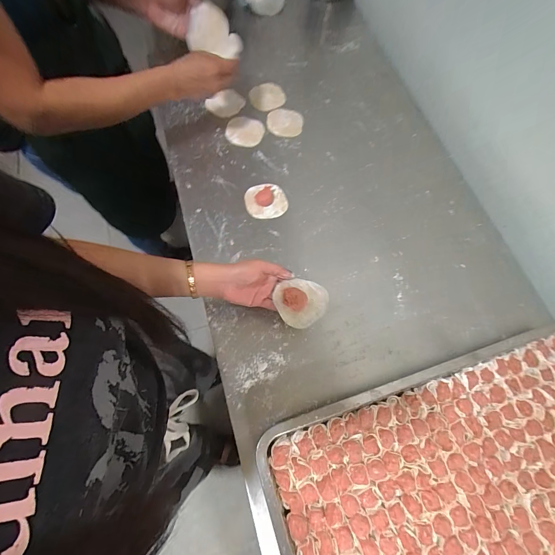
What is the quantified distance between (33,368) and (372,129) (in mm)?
731

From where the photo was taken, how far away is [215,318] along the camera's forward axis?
0.520 meters

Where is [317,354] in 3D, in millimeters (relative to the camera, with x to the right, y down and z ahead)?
(68, 131, 505)

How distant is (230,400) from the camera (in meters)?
0.474

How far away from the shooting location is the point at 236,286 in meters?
0.441

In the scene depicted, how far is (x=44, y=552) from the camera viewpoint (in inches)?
5.79

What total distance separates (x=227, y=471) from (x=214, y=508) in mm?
124

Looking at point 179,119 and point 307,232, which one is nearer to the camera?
point 307,232

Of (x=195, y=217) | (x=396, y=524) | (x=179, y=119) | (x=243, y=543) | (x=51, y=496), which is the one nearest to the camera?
(x=51, y=496)

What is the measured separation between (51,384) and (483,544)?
55.0 cm

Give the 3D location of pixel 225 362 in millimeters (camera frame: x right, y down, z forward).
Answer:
(-86, 141, 492)

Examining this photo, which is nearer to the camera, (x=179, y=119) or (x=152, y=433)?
(x=152, y=433)

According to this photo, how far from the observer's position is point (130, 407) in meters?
0.260

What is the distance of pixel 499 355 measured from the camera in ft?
1.584

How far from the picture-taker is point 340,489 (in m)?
0.408

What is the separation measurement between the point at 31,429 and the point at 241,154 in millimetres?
612

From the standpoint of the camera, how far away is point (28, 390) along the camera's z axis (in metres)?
0.156

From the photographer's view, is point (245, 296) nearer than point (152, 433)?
No

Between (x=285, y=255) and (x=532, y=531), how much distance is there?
53.7cm

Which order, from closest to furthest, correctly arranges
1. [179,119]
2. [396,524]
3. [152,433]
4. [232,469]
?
[152,433], [396,524], [179,119], [232,469]

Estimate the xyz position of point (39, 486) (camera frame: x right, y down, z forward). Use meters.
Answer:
(-0.122, 0.107, 0.152)

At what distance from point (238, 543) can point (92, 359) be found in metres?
1.223

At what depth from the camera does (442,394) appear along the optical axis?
1.501ft
